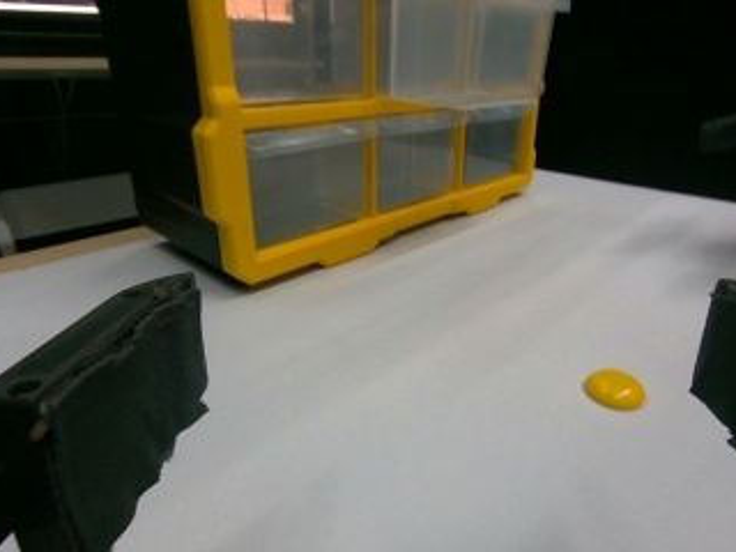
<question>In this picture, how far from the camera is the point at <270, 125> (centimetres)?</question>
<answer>32.2 cm</answer>
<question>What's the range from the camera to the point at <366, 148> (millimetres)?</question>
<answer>394 mm</answer>
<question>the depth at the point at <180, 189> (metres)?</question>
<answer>0.354 m</answer>
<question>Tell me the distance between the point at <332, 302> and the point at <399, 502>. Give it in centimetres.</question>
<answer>16.5 cm</answer>
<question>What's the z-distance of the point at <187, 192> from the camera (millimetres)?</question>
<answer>346 mm</answer>
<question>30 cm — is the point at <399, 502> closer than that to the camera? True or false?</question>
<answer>true</answer>
